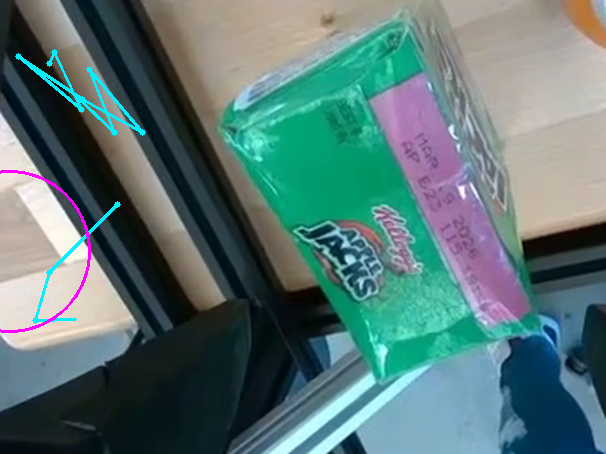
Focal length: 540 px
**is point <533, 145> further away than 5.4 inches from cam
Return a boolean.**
True

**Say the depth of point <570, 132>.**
8.0 inches from the camera.

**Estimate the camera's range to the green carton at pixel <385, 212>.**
I'd estimate 4.0 inches.

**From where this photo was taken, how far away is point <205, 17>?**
8.7 inches.

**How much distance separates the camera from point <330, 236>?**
Maybe 4.3 inches.

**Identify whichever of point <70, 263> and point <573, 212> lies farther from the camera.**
That's point <70, 263>.

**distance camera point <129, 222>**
It's about 10.6 inches away.

